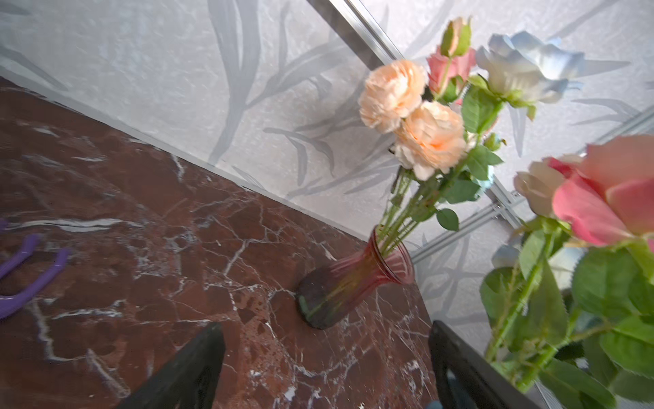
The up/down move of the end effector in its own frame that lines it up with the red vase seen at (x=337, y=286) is 214 mm down.
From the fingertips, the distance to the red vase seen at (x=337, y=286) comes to 318 mm.
